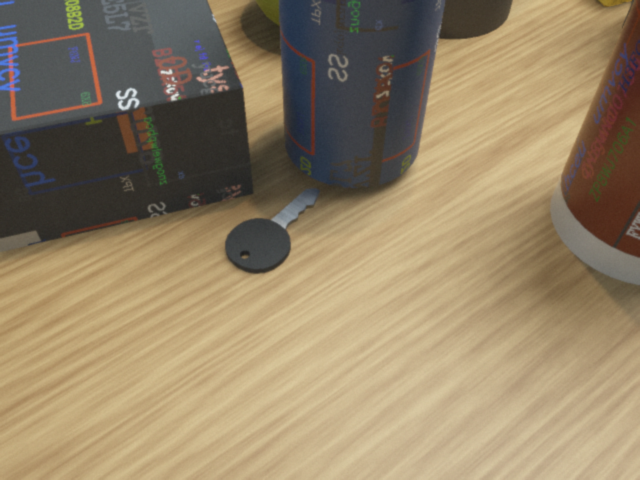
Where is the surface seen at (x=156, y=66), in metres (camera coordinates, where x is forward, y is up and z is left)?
(0.240, 0.064, 0.061)

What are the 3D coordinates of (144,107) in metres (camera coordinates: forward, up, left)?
(0.227, 0.046, 0.061)

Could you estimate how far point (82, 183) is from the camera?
0.243 metres

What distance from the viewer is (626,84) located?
20.8 centimetres

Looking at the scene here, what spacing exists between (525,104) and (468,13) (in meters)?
0.062

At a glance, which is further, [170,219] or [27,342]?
[170,219]

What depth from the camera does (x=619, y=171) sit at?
0.731 feet

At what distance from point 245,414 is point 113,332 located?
0.059m

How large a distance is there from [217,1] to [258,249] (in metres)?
0.189

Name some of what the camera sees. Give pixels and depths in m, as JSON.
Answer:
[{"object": "key", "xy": [266, 237], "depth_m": 0.259}]

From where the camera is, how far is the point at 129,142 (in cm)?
23.6

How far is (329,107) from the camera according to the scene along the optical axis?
0.797 ft

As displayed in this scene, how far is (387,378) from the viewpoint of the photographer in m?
0.224

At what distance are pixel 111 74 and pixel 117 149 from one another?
0.028 metres

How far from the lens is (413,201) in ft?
0.909

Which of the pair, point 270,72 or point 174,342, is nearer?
point 174,342

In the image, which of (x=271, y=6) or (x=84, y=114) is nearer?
(x=84, y=114)

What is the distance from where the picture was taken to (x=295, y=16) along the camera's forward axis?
0.224 metres
